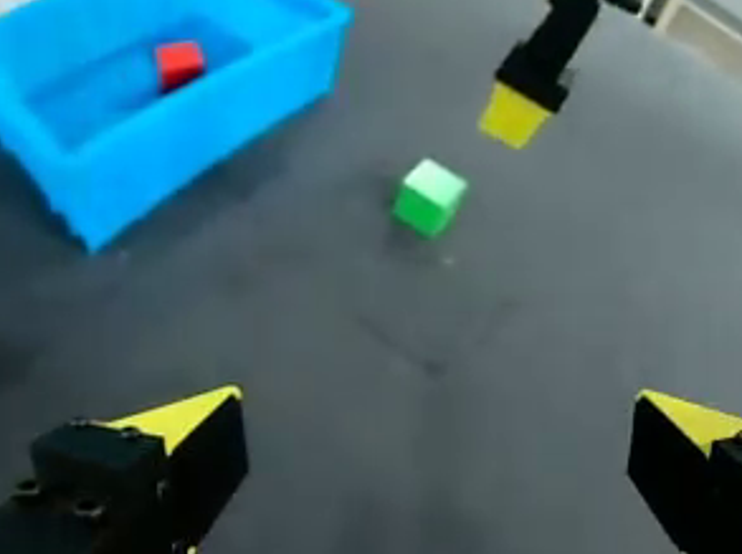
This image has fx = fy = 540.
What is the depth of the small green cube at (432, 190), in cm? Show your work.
Physical span: about 4.1 cm
Endpoints: (414, 228), (444, 167)
Span in the image = sqrt((444 - 414)^2 + (228 - 167)^2) = 68 px
Distance from the camera = focal length * physical span / span in the image = 540 * 4.1 / 68 = 32.6 cm
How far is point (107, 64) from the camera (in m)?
0.341
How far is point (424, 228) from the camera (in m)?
0.325
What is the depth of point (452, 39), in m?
0.516
